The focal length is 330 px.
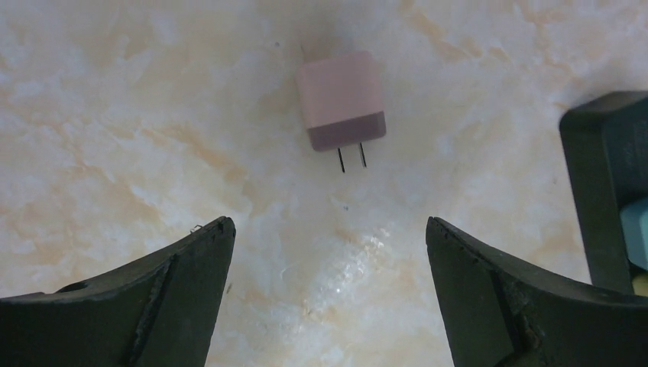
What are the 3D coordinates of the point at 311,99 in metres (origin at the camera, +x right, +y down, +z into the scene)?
(-0.009, -0.043, 0.168)

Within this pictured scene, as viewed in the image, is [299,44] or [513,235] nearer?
[299,44]

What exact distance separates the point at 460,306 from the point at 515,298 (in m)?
0.04

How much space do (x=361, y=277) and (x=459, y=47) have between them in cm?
15.7

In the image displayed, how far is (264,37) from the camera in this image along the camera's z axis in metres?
0.18

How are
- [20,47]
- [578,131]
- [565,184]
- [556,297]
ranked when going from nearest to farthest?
1. [556,297]
2. [20,47]
3. [578,131]
4. [565,184]

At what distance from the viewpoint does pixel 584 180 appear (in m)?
0.21

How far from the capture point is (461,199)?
0.710 ft

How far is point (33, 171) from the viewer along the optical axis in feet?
0.61

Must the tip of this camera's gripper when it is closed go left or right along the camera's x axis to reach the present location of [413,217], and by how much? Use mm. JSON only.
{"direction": "right", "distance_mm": 55}

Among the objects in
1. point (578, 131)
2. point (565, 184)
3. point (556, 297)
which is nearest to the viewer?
point (556, 297)

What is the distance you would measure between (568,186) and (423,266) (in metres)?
0.11

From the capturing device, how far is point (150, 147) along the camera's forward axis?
18.9 cm

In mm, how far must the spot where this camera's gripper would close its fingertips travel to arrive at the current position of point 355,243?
71

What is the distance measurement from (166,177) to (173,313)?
122 mm

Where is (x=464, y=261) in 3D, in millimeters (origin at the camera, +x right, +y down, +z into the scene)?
(44, 25, 107)

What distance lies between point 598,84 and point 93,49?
30.1 cm

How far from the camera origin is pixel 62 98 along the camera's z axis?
179 millimetres

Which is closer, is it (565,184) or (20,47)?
(20,47)

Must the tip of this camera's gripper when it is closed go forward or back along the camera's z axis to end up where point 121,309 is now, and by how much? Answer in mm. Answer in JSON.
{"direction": "back", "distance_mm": 80}

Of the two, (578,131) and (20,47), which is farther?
(578,131)

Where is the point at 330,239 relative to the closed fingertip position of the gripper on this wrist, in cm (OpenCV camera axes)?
(0.1, 1.7, 6.4)

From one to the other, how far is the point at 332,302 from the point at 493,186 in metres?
0.13

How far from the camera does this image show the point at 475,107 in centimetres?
20.4

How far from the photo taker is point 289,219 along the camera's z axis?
0.679ft

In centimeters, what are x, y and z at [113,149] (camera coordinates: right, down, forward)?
(-12.4, -2.0, 18.7)

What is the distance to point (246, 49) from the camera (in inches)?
7.21
